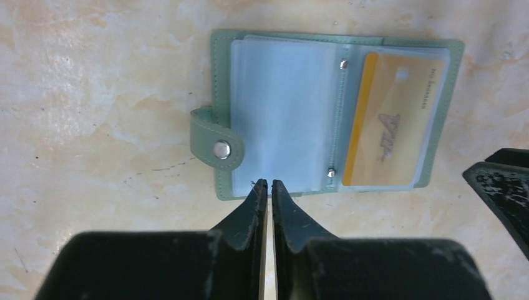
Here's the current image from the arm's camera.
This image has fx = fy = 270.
Operator: Is the orange-yellow credit card at pixel (401, 78) closest to the right or left edge of the photo?
Robot: right
Operator: Turning the photo upside down by spinning it 180 degrees, on which side would the orange-yellow credit card at pixel (401, 78) appear, right or left?
Robot: left
